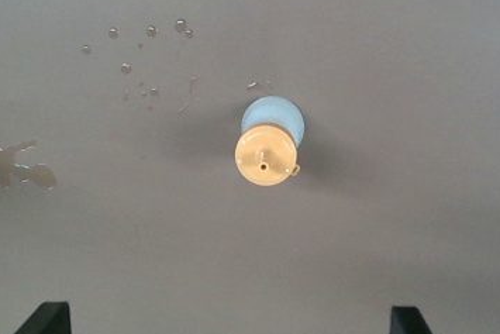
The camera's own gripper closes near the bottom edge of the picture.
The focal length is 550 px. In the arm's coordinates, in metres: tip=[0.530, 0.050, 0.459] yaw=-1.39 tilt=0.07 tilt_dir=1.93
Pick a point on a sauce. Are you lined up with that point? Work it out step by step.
Sauce: pixel (269, 145)
Going straight down, the gripper lands at: (279, 146)
Gap right in the picture ≈ -0.008 m
Gap up in the picture ≈ 0.000 m
Picture right, in the arm's axes = (cos(yaw), sin(yaw)) = (cos(-1.39), sin(-1.39)) = (0.180, -0.984)
Picture up, in the arm's axes = (-sin(yaw), cos(yaw)) = (0.984, 0.180)
Move = gap right * picture right + gap up * picture up = -0.008 * (0.180, -0.984) + 0.000 * (0.984, 0.180) = (-0.001, 0.008) m
Goal = tip + move = (0.530, 0.050) + (-0.001, 0.008) = (0.529, 0.058) m
Length of the move = sqrt((-0.001)^2 + 0.008^2) = 0.008 m
Lined up (within 0.02 m)? 0.008 < 0.02, so yes
